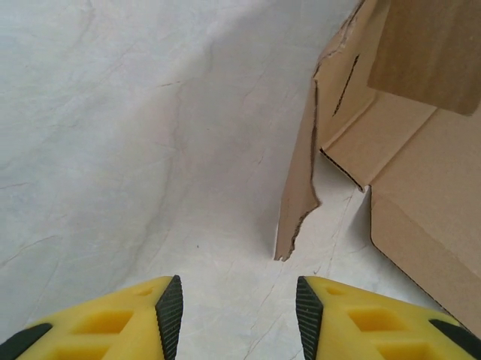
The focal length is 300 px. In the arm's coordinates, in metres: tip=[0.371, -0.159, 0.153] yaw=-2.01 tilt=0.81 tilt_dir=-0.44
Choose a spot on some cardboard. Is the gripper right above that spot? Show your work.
Cardboard: pixel (408, 148)
Going straight down, the gripper lands at: (238, 291)
Offset right in the picture ≈ 0.149 m
Offset up in the picture ≈ 0.115 m
Picture right, in the arm's axes = (cos(yaw), sin(yaw)) = (cos(-2.01), sin(-2.01)) = (-0.425, -0.905)
Picture up, in the arm's axes = (-sin(yaw), cos(yaw)) = (0.905, -0.425)
Move = offset right × picture right + offset up × picture up = 0.149 × (-0.425, -0.905) + 0.115 × (0.905, -0.425) = (0.041, -0.184) m
Goal = tip + move = (0.371, -0.159) + (0.041, -0.184) = (0.412, -0.343) m
Distance to move = √(0.041² + (-0.184)²) = 0.189 m
Lined up (within 0.02 m)? 0.189 ≥ 0.02, so no
